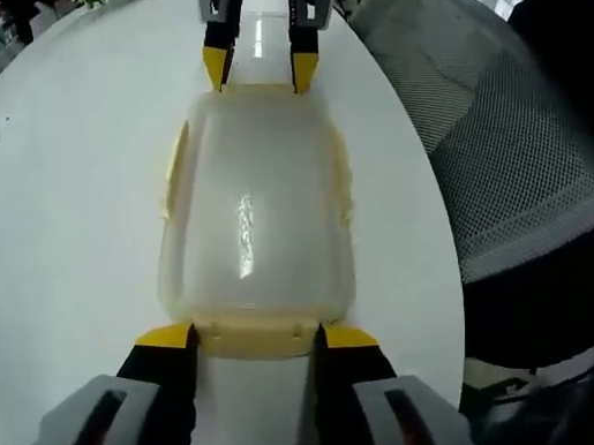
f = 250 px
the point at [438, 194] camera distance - 17.0 centimeters
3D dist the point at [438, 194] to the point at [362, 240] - 8.3 centimeters
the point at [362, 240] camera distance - 14.7 centimeters
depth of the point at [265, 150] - 15.7 centimeters
